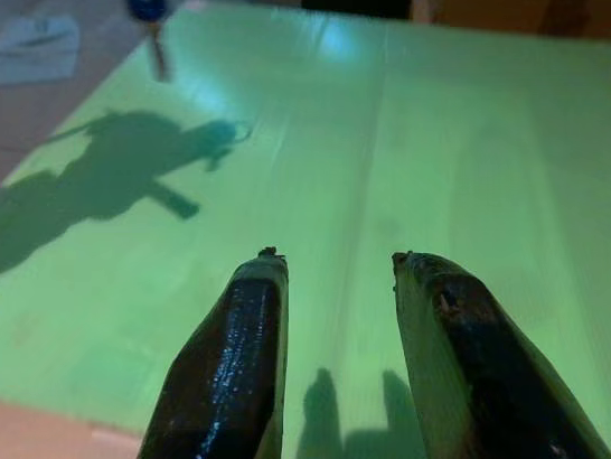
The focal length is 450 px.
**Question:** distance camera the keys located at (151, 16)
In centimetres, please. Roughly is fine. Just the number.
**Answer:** 21

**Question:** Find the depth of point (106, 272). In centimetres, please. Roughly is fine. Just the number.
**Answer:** 25

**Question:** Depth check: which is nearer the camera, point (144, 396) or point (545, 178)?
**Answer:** point (144, 396)

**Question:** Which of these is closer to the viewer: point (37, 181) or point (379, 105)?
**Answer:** point (37, 181)

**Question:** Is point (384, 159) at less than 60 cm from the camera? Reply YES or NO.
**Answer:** YES

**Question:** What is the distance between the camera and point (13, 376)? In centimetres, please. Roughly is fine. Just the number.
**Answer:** 21

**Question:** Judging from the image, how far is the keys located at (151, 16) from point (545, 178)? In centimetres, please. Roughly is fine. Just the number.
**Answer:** 27

